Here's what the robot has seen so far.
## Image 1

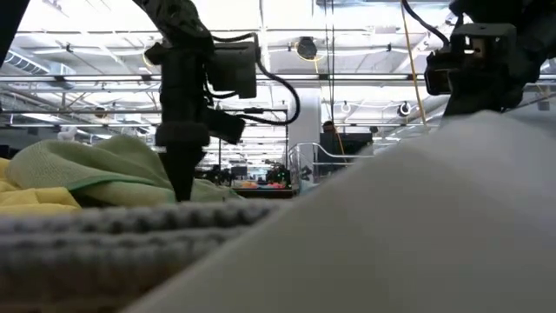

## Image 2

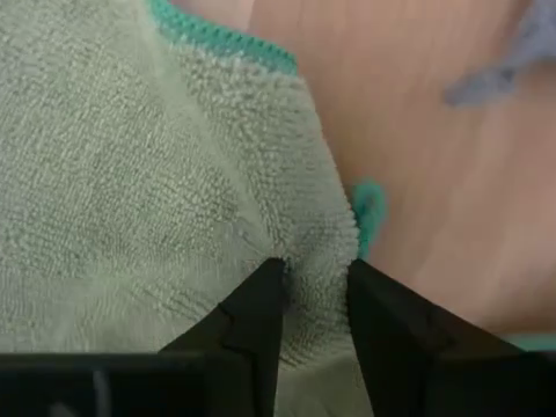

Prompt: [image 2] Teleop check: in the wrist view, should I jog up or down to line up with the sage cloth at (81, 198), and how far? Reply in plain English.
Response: In the end effector frame, the vertical misalignment between the approach axis and the sage cloth at (81, 198) is 0.024 m up.

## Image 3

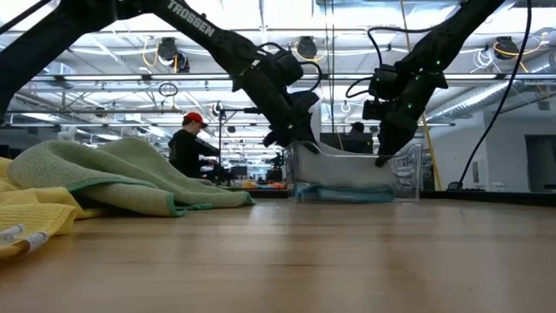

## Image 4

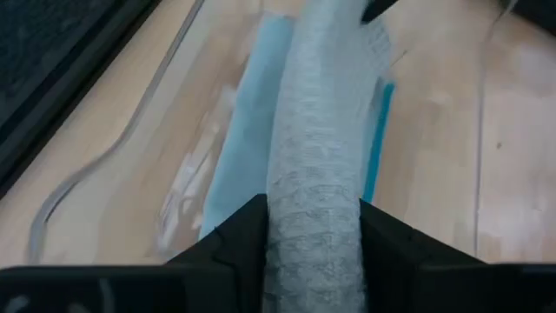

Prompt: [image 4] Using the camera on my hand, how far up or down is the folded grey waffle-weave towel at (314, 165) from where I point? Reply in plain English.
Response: Measured in the wrist cam image, the folded grey waffle-weave towel at (314, 165)'s vertical distance from the end effector's aim line is 0.022 m up.

